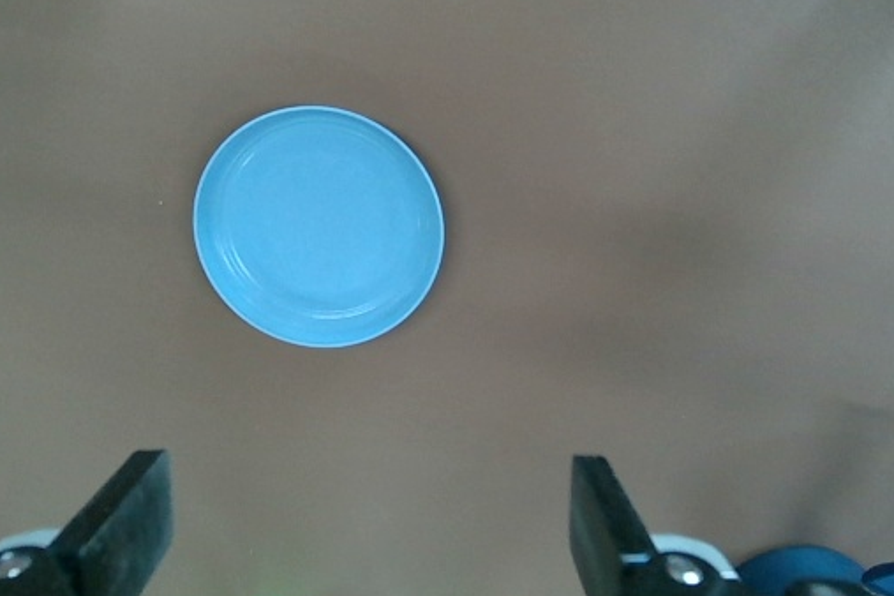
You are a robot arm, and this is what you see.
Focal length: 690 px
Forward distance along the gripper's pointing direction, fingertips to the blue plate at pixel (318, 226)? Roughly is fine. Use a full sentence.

The remaining forward travel before the fingers are even with the blue plate at pixel (318, 226) is 40 cm.

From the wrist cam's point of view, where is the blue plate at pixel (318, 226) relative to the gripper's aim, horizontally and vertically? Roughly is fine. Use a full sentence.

The alignment correction needed for the blue plate at pixel (318, 226) in the gripper's own frame is 7 cm left and 1 cm up.

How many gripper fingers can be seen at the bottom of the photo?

Two gripper fingers.

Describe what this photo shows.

A round, light blue plate lies on a plain brownish surface, left of center in the upper part of the view. Two dark gripper fingers reach in from the bottom edge, and part of a darker blue object shows in the bottom right corner.

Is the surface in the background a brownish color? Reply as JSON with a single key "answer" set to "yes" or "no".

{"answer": "yes"}

